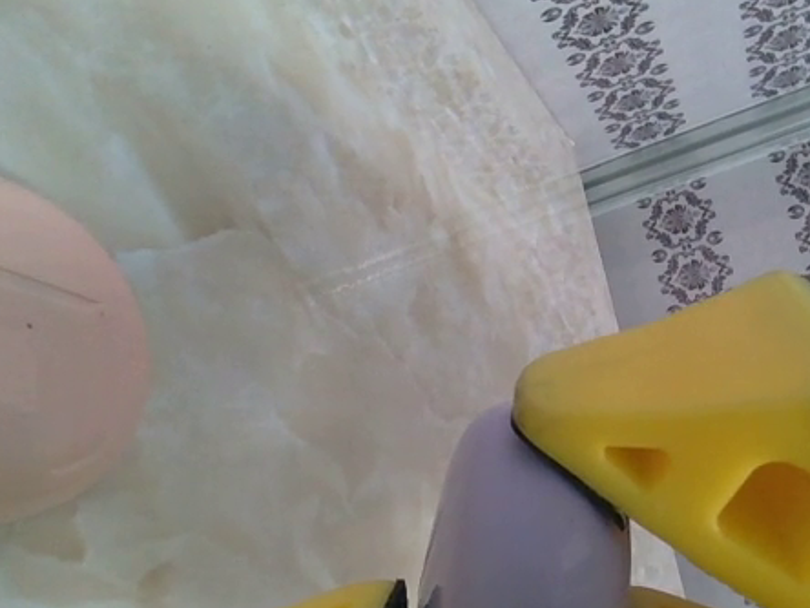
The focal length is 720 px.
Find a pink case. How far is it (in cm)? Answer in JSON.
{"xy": [19, 371], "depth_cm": 9.5}
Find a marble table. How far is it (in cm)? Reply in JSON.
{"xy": [349, 132], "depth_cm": 25.1}
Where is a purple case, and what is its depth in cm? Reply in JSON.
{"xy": [520, 607], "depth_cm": 6.9}
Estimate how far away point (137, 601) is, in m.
0.124
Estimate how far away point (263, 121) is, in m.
0.203
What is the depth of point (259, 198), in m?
0.191
